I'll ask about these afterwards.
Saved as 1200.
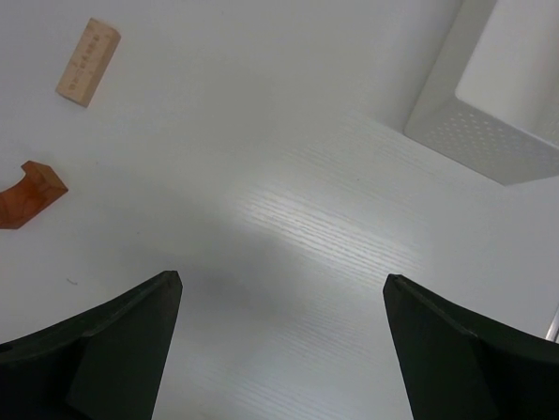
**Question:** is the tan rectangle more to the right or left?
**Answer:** left

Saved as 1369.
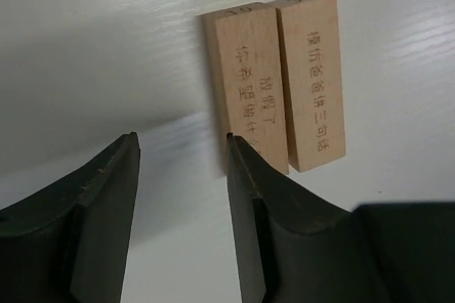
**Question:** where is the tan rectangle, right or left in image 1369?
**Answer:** right

